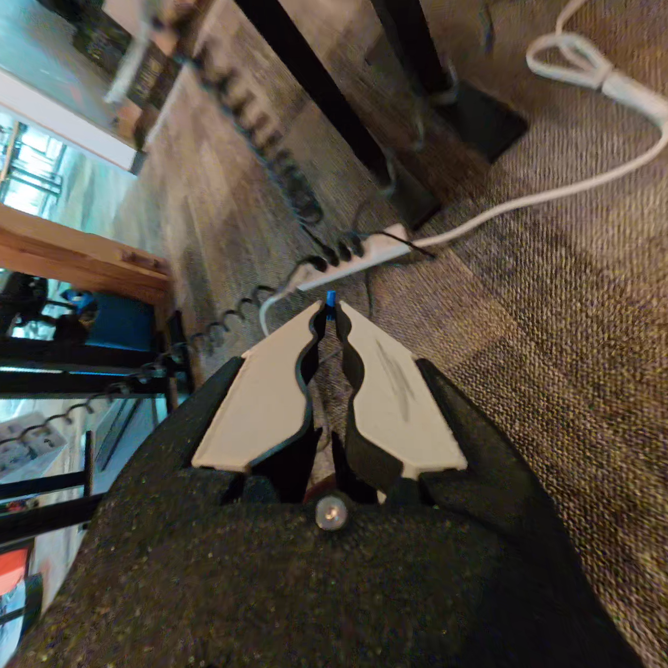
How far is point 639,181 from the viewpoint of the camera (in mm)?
416

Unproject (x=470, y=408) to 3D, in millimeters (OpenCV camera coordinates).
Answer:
(38, 21, 79)

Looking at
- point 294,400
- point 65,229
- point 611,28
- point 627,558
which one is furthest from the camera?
point 65,229

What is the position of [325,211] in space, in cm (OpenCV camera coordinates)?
(-2.6, -36.0, 82.0)

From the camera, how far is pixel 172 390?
1.144 metres

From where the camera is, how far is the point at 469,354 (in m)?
0.521

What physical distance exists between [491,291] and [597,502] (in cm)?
34.6

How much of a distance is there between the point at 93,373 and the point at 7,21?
2.543 metres

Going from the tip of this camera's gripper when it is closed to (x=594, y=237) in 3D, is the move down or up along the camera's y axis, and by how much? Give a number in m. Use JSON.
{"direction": "up", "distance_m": 0.136}

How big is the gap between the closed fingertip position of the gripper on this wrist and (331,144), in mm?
892

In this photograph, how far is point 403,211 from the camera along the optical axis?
0.638 meters

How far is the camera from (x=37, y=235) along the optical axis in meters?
1.067

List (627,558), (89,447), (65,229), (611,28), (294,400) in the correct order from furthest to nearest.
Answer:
(89,447) → (65,229) → (611,28) → (627,558) → (294,400)

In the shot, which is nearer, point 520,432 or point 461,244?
point 520,432

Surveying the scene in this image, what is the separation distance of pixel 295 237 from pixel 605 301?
74.5 centimetres

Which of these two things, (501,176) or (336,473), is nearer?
(501,176)

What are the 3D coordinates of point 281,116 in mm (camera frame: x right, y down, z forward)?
(-194, -805, 1036)

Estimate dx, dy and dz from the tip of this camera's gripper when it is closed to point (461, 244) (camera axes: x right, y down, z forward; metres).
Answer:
(0.254, -0.165, 0.409)

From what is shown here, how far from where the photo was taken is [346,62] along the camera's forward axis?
861 mm

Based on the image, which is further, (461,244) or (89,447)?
(89,447)

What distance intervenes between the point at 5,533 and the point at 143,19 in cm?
290.9

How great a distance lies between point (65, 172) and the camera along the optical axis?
4.159 m

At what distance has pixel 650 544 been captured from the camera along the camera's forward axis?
356 millimetres

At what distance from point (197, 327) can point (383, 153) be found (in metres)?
0.935

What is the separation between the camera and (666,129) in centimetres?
40.5

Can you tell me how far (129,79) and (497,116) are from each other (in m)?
2.730

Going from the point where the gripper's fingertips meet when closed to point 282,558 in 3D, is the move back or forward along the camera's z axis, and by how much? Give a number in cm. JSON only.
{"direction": "back", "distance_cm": 10.7}
